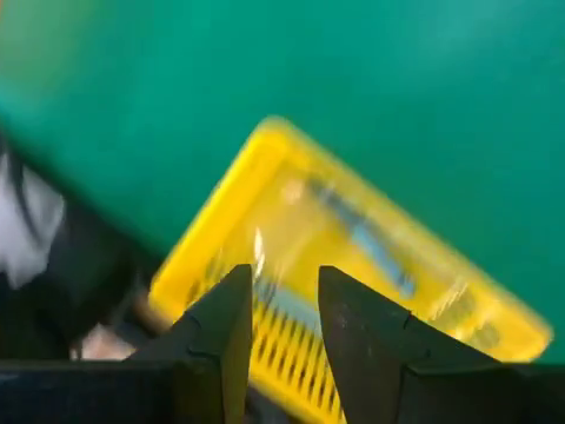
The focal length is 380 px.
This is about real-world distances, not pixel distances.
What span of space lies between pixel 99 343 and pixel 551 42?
322 mm

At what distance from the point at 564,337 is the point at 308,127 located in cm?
19.0

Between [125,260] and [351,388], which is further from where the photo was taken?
[125,260]

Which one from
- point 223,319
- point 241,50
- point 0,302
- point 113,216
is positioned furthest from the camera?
point 113,216

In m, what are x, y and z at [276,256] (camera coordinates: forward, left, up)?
(0.234, 0.004, -0.027)

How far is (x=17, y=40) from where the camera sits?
0.716 ft

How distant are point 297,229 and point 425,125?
88mm

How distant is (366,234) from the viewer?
0.222 metres

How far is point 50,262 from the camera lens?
20.4 cm

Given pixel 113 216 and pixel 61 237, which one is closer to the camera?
pixel 61 237

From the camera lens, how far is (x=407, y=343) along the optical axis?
65mm

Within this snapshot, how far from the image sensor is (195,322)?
6.9 centimetres

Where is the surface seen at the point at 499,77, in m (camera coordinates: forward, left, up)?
(0.189, -0.102, 0.064)

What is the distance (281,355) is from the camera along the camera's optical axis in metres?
0.221

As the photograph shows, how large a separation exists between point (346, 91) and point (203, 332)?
16.7 centimetres

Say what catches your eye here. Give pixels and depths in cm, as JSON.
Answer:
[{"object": "crayon", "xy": [366, 240], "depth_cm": 22.3}, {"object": "yellow tray", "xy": [343, 249], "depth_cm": 22.8}]

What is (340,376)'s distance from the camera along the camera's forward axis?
3.44 inches

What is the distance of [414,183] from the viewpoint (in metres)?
0.213
